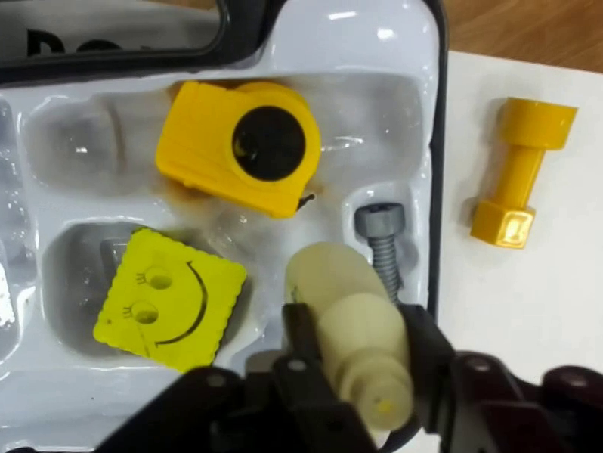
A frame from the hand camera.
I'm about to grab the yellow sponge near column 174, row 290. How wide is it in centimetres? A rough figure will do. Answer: about 5 centimeters
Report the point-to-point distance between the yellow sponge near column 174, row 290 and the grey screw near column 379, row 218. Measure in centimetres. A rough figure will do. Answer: about 9 centimeters
